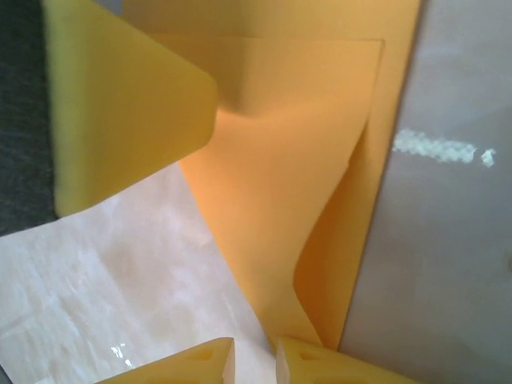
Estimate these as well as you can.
The left/right displacement of the paper near (308, 74) relative to the tool tip is 11 mm right.
Ignoring sideways offset, the paper near (308, 74) is ahead of the fingertips along the gripper's pointing direction by 13 mm.
In the gripper's camera frame, the direction toward the paper near (308, 74) is up.
